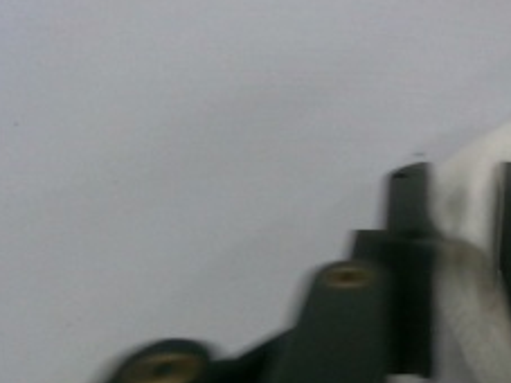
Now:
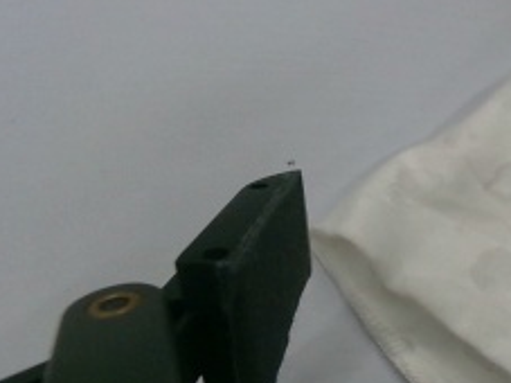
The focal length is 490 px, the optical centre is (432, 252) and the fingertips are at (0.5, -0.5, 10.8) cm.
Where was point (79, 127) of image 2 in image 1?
[93, 130]
